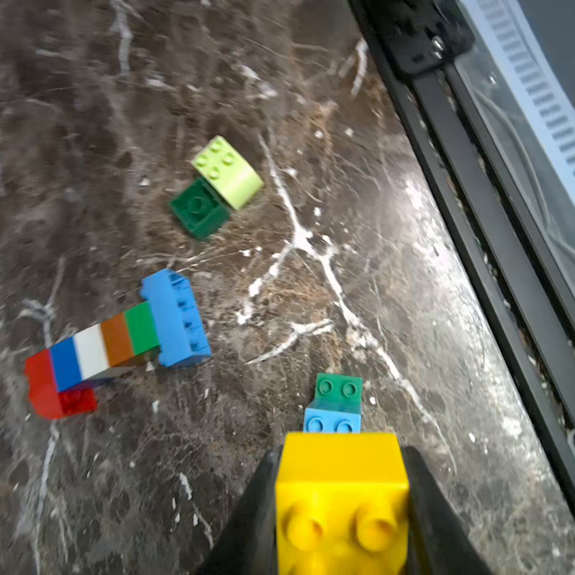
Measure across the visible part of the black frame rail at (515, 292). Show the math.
Physical size ≈ 6.2 cm
Edges: (482, 308), (560, 272)
Size in pixels = √((560 − 482)² + (308 − 272)²) = 86 px
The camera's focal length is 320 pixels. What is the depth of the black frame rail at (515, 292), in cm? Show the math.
Distance = focal length × physical size / size in pixels = 320 × 6.2 / 86 = 23.1 cm
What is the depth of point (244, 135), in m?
0.289
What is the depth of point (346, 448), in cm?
8.6
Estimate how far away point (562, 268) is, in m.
0.240
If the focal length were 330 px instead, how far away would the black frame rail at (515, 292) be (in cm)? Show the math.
Distance = focal length × physical size / size in pixels = 330 × 6.2 / 86 = 23.8 cm
